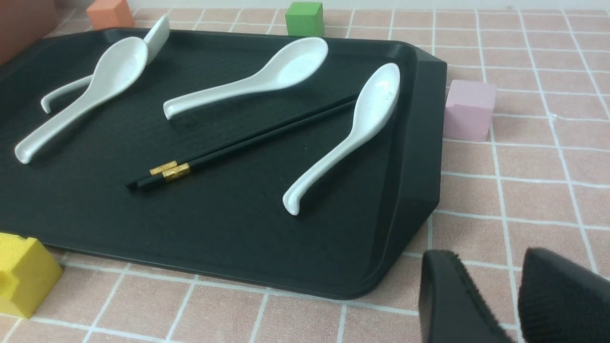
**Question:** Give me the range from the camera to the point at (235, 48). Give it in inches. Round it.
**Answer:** 20 inches

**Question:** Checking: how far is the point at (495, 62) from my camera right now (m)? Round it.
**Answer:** 0.44 metres

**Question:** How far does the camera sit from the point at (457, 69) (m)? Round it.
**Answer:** 0.43 metres

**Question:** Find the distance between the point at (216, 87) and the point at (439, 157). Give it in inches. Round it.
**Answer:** 9 inches

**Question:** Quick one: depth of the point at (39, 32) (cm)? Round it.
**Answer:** 53 centimetres

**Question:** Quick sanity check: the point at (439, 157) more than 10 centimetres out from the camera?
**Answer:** Yes

